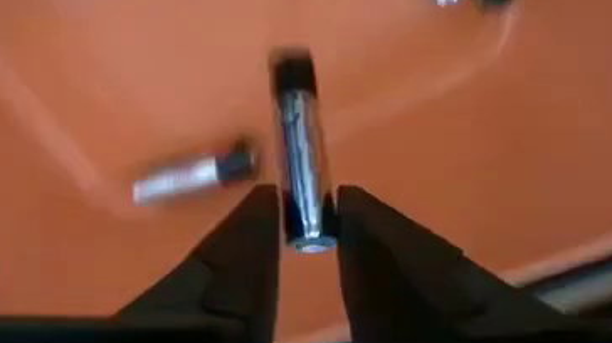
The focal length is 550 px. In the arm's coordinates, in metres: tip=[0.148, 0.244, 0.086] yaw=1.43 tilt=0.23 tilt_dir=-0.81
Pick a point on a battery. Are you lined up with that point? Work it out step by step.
Battery: pixel (296, 147)
Where the gripper would land: (311, 200)
Offset right in the image ≈ -0.004 m
Offset up in the image ≈ 0.011 m
Image right, in the arm's axes = (cos(yaw), sin(yaw)) = (cos(1.43), sin(1.43)) = (0.140, 0.990)
Image up, in the arm's axes = (-sin(yaw), cos(yaw)) = (-0.990, 0.140)
Move = offset right × image right + offset up × image up = -0.004 × (0.140, 0.990) + 0.011 × (-0.990, 0.140) = (-0.011, -0.002) m
Goal = tip + move = (0.148, 0.244) + (-0.011, -0.002) = (0.137, 0.242) m
Length of the move = √((-0.011)² + (-0.002)²) = 0.011 m
Lined up (within 0.02 m)? 0.011 < 0.02, so yes
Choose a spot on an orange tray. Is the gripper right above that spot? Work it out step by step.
Orange tray: pixel (121, 22)
Where the gripper would land: (311, 200)
Offset right in the image ≈ -0.070 m
Offset up in the image ≈ 0.002 m
Image right, in the arm's axes = (cos(yaw), sin(yaw)) = (cos(1.43), sin(1.43)) = (0.140, 0.990)
Image up, in the arm's axes = (-sin(yaw), cos(yaw)) = (-0.990, 0.140)
Move = offset right × image right + offset up × image up = -0.070 × (0.140, 0.990) + 0.002 × (-0.990, 0.140) = (-0.012, -0.069) m
Goal = tip + move = (0.148, 0.244) + (-0.012, -0.069) = (0.136, 0.175) m
Length of the move = √((-0.012)² + (-0.069)²) = 0.070 m
Lined up (within 0.02 m)? 0.070 ≥ 0.02, so no
